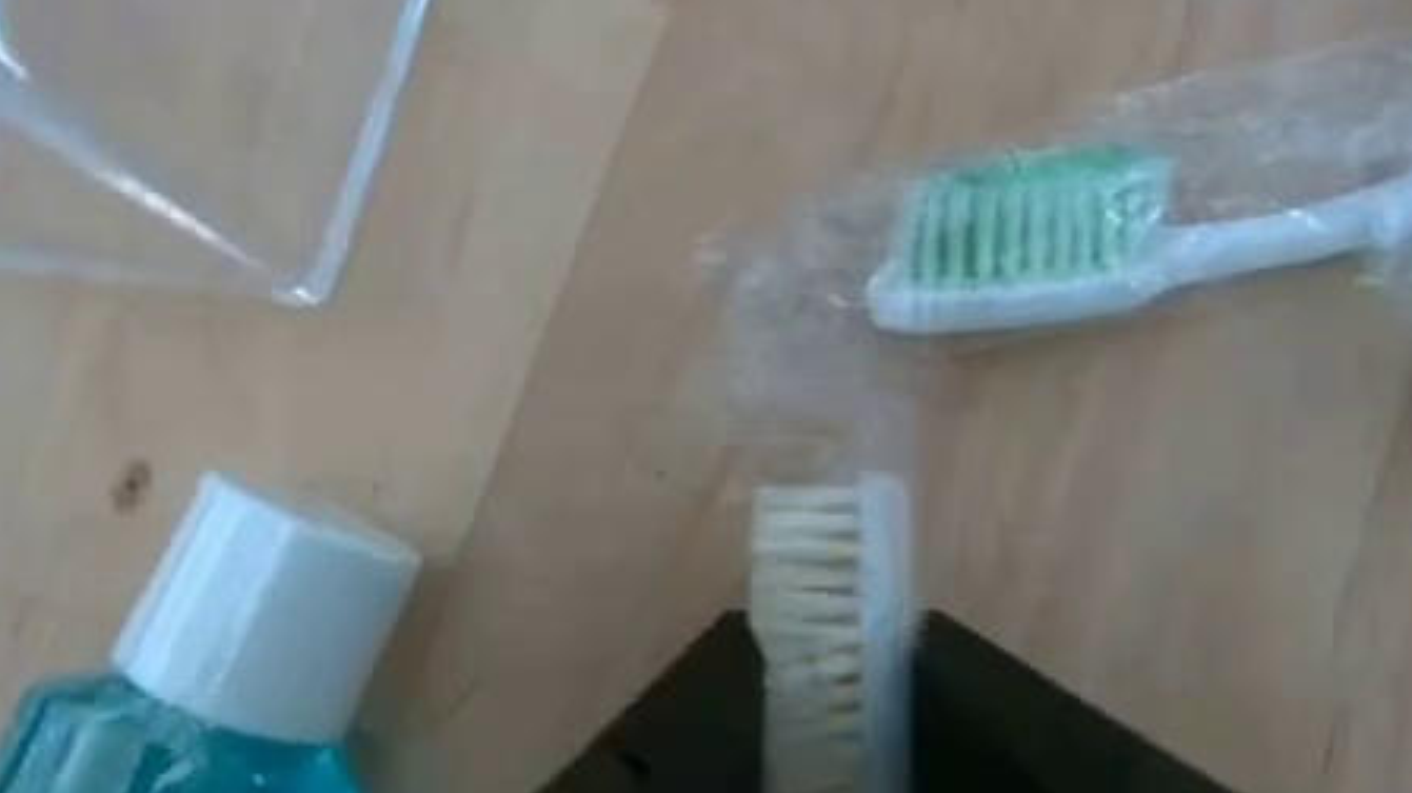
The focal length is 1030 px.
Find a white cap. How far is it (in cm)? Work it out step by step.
Location: (266, 611)
Opposite edges: (215, 721), (312, 509)
Span in pixels = √((312 - 215)² + (721 - 509)²) = 233 px
Actual span ≈ 2.0 cm
Distance = focal length × actual span / span in pixels = 1030 × 2.0 / 233 = 8.8 cm
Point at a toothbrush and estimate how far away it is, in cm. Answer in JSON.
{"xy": [1037, 248], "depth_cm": 10.2}
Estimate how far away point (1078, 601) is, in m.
0.108
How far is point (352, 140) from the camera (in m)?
0.113
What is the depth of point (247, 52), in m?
0.114
